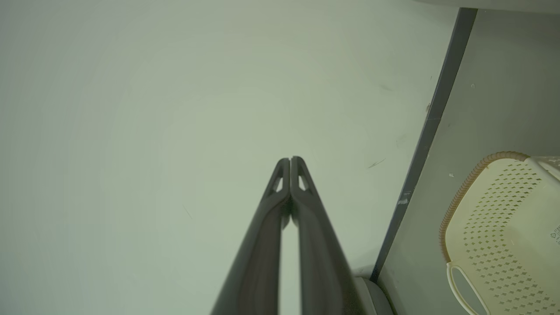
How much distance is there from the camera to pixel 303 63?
50.3cm

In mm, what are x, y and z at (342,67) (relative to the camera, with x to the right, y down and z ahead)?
(148, -210, 521)

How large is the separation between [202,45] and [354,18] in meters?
0.327

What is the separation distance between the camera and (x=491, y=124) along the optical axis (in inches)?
17.51

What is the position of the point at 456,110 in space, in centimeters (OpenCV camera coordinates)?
(43.9, -10.9, 52.9)

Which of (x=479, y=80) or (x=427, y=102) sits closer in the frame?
(x=479, y=80)

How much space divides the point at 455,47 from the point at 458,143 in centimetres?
23.3

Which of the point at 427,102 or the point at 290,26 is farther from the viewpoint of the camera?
the point at 427,102

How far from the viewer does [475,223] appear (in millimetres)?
432

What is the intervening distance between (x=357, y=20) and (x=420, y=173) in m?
0.496

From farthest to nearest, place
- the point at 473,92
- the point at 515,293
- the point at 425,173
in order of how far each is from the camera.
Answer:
the point at 425,173 > the point at 473,92 > the point at 515,293

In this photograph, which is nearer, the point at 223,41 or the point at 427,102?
the point at 223,41

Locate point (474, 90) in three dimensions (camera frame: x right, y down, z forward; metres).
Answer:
(0.437, -0.144, 0.476)

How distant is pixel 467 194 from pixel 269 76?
47.1 cm

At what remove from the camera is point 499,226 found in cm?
41.0

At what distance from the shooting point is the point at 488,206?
409 mm

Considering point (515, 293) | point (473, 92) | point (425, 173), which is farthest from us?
point (425, 173)

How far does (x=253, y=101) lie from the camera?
1.715 feet

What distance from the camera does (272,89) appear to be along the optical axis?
1.705 ft

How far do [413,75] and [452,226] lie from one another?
0.375 meters

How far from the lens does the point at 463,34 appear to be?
0.482 m

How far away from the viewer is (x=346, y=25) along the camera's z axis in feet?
1.531

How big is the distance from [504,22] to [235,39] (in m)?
0.527
